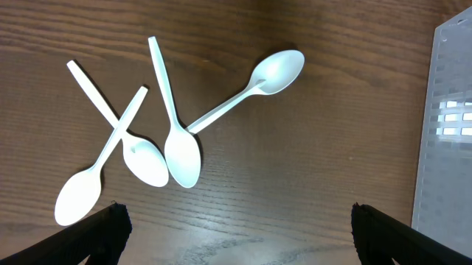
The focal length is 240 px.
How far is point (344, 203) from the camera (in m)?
0.268
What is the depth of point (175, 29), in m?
0.262
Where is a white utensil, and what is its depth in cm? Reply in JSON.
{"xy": [79, 193], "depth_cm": 25.6}
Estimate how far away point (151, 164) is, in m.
0.260
